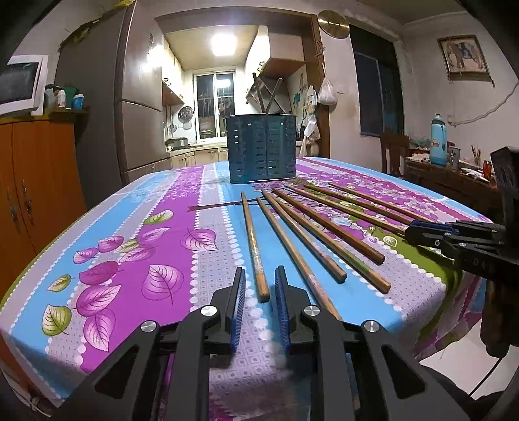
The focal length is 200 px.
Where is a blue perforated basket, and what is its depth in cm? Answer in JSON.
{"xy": [260, 141], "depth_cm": 37.5}
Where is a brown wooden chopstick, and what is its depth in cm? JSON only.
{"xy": [361, 246], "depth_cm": 15.8}
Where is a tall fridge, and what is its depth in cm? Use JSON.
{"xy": [121, 81], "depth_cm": 59.3}
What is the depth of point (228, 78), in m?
3.079
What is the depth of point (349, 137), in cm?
157.1
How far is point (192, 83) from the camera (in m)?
2.915
